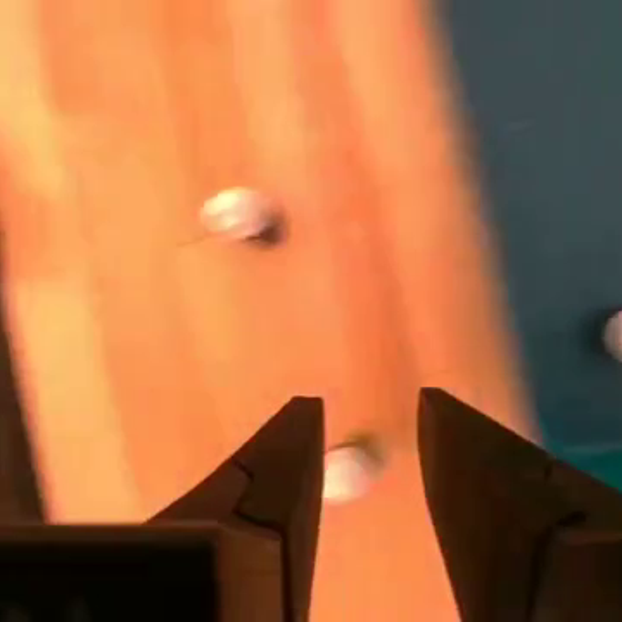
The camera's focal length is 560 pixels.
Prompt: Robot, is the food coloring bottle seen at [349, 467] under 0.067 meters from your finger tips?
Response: no

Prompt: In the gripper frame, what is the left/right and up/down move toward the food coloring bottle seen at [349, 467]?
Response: 0.002 meters to the right; 0.078 meters down

